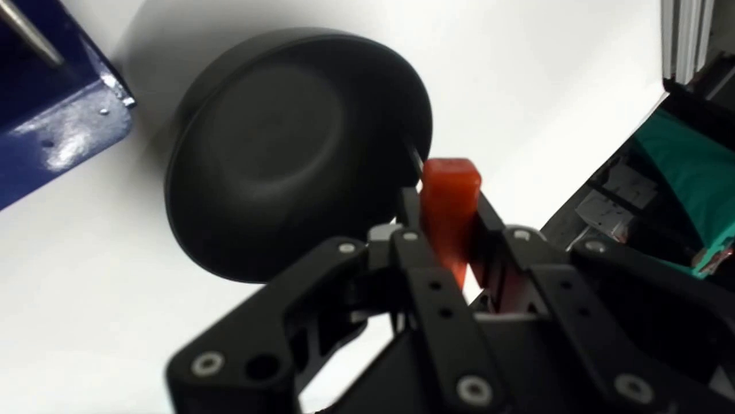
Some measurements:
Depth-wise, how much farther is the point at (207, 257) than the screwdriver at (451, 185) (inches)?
3.9 inches.
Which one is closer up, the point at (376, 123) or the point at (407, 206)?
The point at (407, 206).
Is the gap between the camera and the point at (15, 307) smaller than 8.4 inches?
No.
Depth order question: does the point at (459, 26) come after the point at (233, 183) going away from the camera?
Yes.
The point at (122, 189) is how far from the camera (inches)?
10.4 inches.
